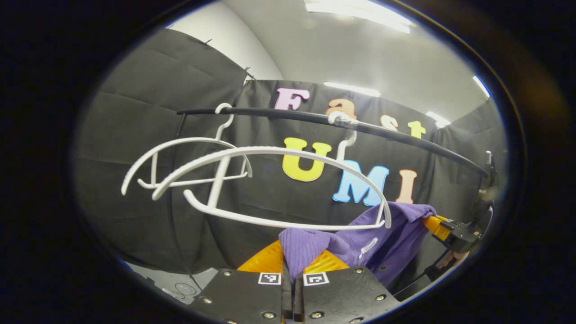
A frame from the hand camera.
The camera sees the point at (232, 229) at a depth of 92.2 cm.
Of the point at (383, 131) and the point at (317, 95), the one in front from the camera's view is the point at (383, 131).
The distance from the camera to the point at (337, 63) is 200.0 cm.
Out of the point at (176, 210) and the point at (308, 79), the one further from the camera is the point at (308, 79).
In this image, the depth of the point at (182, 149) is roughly 76.7 cm.
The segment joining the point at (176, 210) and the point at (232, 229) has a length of 44.9 cm.
